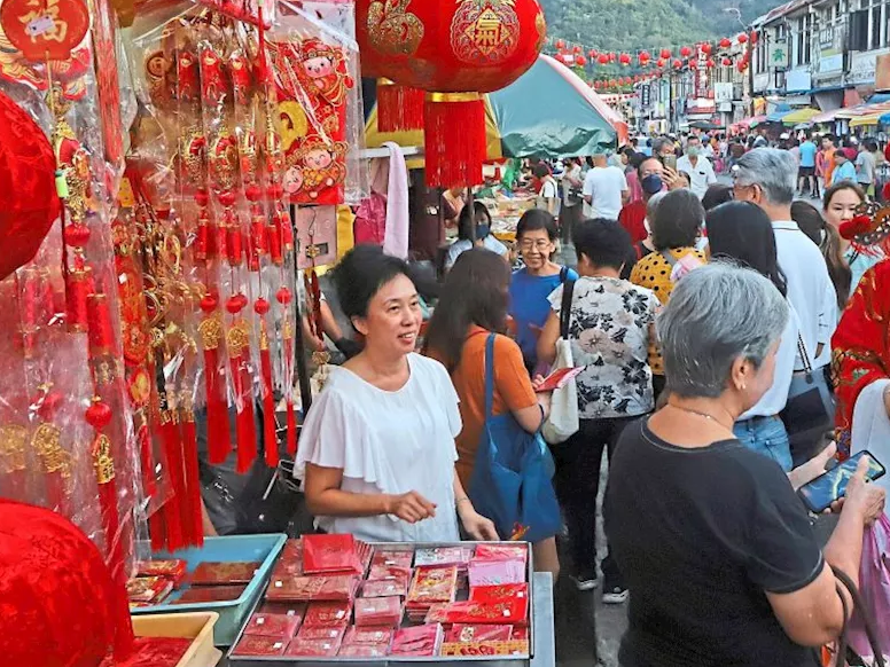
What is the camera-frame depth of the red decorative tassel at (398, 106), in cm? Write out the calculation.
Edges: (385, 80), (385, 132)
Real span across the view: about 21.5 cm
Span in the image = 132 - 80 = 52 px
Focal length: about 1050 px
Depth = focal length * real span / span in the image = 1050 * 21.5 / 52 = 434.1 cm
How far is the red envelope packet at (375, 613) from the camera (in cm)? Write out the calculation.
Edges: (353, 612), (403, 612)
Real span across the view: about 12.4 cm
Span in the image = 403 - 353 = 50 px
Depth = focal length * real span / span in the image = 1050 * 12.4 / 50 = 260.4 cm
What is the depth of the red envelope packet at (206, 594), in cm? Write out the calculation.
Edges: (169, 601), (240, 596)
Real span across the view: about 18.3 cm
Span in the image = sqrt((240 - 169)^2 + (601 - 596)^2) = 71 px
Depth = focal length * real span / span in the image = 1050 * 18.3 / 71 = 270.6 cm
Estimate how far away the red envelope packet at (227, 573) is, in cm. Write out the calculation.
Edges: (187, 573), (255, 573)
Real span across the view: about 18.2 cm
Span in the image = 255 - 187 = 68 px
Depth = focal length * real span / span in the image = 1050 * 18.2 / 68 = 281.0 cm
